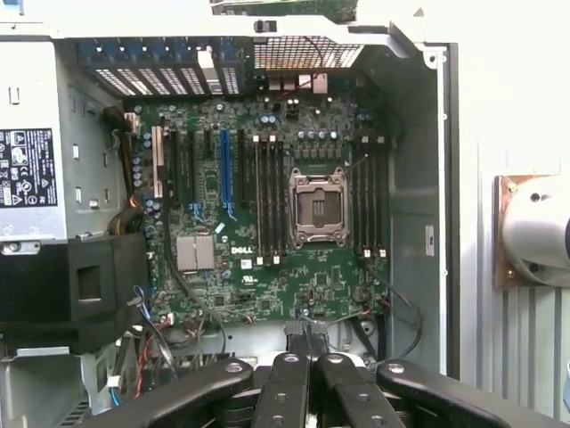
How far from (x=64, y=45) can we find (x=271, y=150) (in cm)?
23.0

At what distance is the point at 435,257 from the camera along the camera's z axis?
1.102 feet

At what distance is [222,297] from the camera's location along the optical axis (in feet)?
1.453

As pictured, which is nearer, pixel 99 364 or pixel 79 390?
pixel 99 364

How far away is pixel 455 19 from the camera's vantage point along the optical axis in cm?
46.9

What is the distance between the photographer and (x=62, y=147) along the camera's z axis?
0.947ft

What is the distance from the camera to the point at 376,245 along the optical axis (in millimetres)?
451

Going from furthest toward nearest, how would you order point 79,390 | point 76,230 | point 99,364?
point 79,390, point 99,364, point 76,230

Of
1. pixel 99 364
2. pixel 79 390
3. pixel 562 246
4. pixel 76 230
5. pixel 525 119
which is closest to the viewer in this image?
pixel 76 230

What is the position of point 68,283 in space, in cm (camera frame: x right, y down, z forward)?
(-18.0, 5.5, 28.9)

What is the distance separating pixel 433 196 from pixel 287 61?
0.211 meters

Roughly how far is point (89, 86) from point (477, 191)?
490mm

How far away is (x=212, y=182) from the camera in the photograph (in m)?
0.437

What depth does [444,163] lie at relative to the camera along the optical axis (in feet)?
1.000

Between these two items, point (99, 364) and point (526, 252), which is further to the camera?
point (526, 252)

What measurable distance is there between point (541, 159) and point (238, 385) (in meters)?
0.559

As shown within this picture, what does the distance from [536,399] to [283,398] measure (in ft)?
1.966

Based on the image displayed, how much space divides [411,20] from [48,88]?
0.307m

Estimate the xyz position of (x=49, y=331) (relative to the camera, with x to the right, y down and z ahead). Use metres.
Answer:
(-0.199, 0.096, 0.295)

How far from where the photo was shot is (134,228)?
1.331 ft

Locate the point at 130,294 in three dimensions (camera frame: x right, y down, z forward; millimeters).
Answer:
(-156, 78, 355)

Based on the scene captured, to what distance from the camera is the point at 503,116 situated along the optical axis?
18.99 inches

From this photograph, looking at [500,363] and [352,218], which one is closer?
[352,218]
